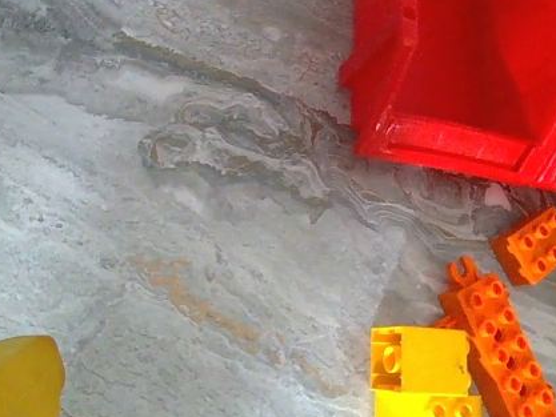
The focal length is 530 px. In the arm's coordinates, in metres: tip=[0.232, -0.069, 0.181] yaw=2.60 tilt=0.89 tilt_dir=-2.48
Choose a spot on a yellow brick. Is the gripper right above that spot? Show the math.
Yellow brick: pixel (415, 359)
Where the gripper would land: (171, 366)
Gap right in the picture ≈ 0.111 m
Gap up in the picture ≈ 0.003 m
Picture right, in the arm's axes = (cos(yaw), sin(yaw)) = (cos(2.60), sin(2.60)) = (-0.857, 0.516)
Picture up, in the arm's axes = (-sin(yaw), cos(yaw)) = (-0.516, -0.857)
Move = gap right * picture right + gap up * picture up = 0.111 * (-0.857, 0.516) + 0.003 * (-0.516, -0.857) = (-0.097, 0.055) m
Target = tip + move = (0.232, -0.069) + (-0.097, 0.055) = (0.135, -0.014) m
Distance to move = sqrt((-0.097)^2 + 0.055^2) = 0.112 m
Lined up (within 0.02 m)? 0.112 >= 0.02, so no
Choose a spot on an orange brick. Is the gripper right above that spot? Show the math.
Orange brick: pixel (530, 252)
Where the gripper would land: (171, 366)
Gap right in the picture ≈ 0.206 m
Gap up in the picture ≈ 0.065 m
Picture right, in the arm's axes = (cos(yaw), sin(yaw)) = (cos(2.60), sin(2.60)) = (-0.857, 0.516)
Picture up, in the arm's axes = (-sin(yaw), cos(yaw)) = (-0.516, -0.857)
Move = gap right * picture right + gap up * picture up = 0.206 * (-0.857, 0.516) + 0.065 * (-0.516, -0.857) = (-0.210, 0.051) m
Target = tip + move = (0.232, -0.069) + (-0.210, 0.051) = (0.022, -0.018) m
Distance to move = sqrt((-0.210)^2 + 0.051^2) = 0.216 m
Lined up (within 0.02 m)? 0.216 >= 0.02, so no
